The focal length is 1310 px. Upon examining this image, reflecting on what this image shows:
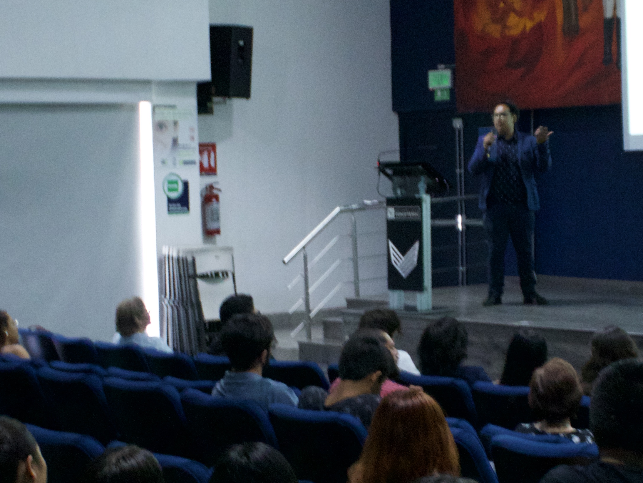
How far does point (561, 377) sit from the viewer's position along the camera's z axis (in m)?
3.87

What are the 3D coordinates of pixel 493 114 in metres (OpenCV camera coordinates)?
(1.41, -1.03, 10.71)

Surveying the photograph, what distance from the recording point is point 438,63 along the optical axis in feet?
42.3

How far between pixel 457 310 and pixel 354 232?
2.56 m

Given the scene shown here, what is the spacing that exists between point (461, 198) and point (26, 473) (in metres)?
7.85

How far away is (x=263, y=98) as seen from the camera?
12897 mm

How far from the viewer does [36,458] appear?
3.11 m

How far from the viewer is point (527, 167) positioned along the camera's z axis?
31.2 feet

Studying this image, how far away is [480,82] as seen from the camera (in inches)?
478

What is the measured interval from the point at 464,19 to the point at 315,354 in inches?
150

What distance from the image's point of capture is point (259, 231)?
42.1ft

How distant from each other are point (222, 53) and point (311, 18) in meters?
1.20

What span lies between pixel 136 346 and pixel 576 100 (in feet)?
19.2

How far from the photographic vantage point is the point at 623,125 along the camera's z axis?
35.3ft

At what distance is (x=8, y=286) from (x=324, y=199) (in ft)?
10.8

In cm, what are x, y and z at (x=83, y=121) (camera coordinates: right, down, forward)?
(-211, -106, 1195)

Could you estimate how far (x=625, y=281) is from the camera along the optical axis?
11.4m

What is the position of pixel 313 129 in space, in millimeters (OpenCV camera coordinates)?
(-72, -1104, 13150)
